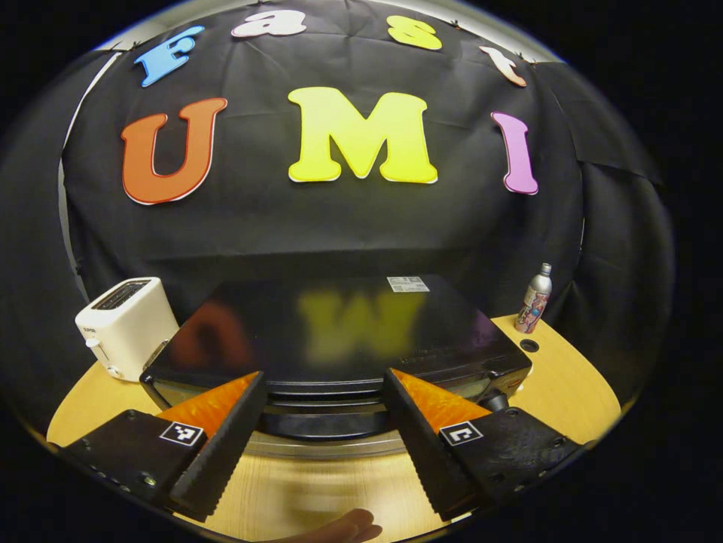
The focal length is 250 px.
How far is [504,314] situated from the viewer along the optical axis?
26.21 inches

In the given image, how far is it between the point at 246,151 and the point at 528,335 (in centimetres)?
77.3

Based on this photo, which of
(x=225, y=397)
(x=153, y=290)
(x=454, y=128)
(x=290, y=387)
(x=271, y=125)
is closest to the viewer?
(x=225, y=397)

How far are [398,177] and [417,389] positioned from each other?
477 mm

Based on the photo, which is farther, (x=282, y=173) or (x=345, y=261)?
(x=345, y=261)

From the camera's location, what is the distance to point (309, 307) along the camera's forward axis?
0.232m

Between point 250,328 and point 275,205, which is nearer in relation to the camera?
point 250,328

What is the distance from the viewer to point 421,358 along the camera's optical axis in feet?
0.533

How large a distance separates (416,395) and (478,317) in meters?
0.144

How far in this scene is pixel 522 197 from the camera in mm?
535

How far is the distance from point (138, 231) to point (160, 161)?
0.205m

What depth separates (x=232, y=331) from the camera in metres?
0.182

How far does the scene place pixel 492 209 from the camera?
0.532 m

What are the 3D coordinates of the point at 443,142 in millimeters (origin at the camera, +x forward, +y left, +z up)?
(476, -207, 346)

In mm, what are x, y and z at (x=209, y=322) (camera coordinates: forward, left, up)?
(191, 142, -55)

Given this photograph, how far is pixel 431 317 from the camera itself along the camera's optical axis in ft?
0.724

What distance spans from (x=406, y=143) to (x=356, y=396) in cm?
53.9

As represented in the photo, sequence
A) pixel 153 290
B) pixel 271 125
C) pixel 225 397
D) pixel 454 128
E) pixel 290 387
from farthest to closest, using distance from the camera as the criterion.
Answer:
pixel 454 128
pixel 271 125
pixel 153 290
pixel 290 387
pixel 225 397

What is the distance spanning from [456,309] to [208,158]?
0.550 meters

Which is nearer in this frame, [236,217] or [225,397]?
[225,397]

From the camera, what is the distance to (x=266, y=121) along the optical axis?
1.281 ft

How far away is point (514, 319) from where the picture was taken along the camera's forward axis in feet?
1.688

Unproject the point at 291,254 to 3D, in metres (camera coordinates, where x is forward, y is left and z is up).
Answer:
(0.491, 0.148, 0.041)
